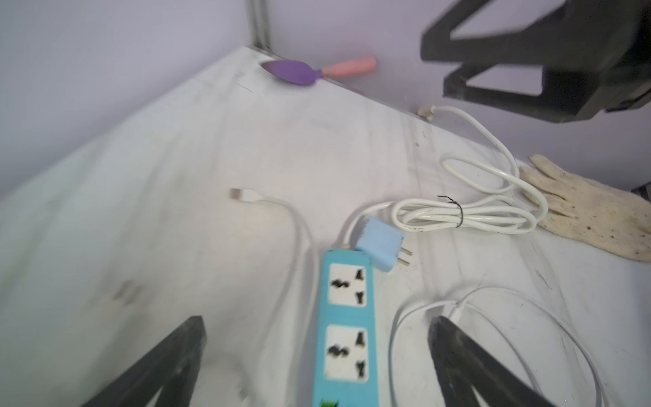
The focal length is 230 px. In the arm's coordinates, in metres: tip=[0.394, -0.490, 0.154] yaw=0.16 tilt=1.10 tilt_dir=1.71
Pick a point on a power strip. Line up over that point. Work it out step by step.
Power strip: at (347, 315)
Going straight down, the gripper lands at: (315, 353)
Offset right in the image ≈ 0.028 m
Offset up in the image ≈ 0.027 m
Image right, in the arm's axes = (cos(yaw), sin(yaw)) = (cos(0.16), sin(0.16)) = (0.987, 0.159)
Image up, in the arm's axes = (-sin(yaw), cos(yaw)) = (-0.159, 0.987)
Move = offset right × image right + offset up × image up = 0.028 × (0.987, 0.159) + 0.027 × (-0.159, 0.987) = (0.023, 0.031) m
New position = tip + move = (0.394, -0.490) + (0.023, 0.031) = (0.417, -0.459) m
Distance to move = √(0.023² + 0.031²) = 0.039 m
Lined up before moving (within 0.02 m)? 0.039 ≥ 0.02, so no
